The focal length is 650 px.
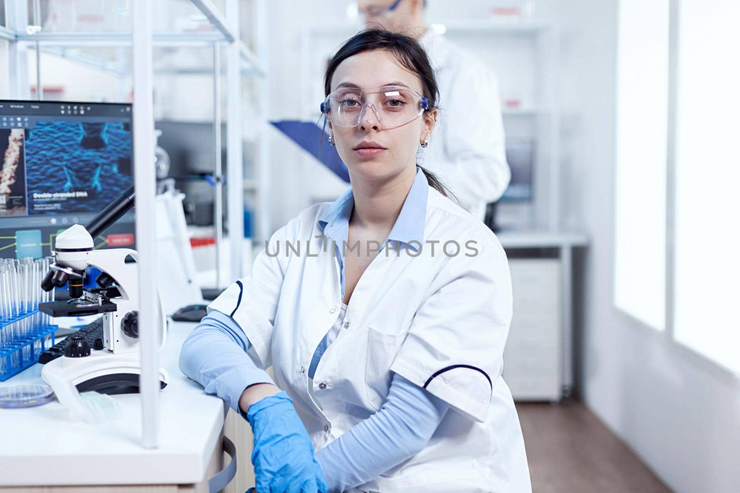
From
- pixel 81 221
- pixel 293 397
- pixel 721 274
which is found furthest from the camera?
pixel 721 274

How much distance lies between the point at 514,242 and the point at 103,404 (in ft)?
7.98

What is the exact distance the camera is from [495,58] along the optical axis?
3.65m

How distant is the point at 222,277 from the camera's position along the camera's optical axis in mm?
1978

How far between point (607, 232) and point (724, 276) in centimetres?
94

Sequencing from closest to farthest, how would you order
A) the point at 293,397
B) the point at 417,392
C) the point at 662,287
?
the point at 417,392 < the point at 293,397 < the point at 662,287

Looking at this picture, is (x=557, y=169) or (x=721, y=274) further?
(x=557, y=169)

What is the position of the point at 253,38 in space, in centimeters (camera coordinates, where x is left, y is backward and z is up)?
(51, -283, 91)

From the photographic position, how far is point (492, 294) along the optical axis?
1.04m

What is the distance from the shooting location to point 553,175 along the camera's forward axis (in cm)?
333

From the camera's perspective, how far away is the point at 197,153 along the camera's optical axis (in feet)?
7.01

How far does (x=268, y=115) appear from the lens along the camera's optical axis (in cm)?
300

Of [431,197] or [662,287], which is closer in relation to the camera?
[431,197]

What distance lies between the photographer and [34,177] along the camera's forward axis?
132 cm

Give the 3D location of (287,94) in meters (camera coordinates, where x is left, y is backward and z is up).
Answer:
(0.47, -3.69, 0.87)

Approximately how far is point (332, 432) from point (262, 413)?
0.18m

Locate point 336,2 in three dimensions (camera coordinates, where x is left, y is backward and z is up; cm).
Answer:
(19, -368, 139)

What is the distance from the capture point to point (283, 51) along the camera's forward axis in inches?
145

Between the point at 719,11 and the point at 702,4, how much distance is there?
105 millimetres

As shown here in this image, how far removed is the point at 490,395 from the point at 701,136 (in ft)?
4.95

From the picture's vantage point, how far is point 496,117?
2174 mm

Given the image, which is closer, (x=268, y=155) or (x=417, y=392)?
(x=417, y=392)

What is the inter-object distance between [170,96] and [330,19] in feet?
3.27
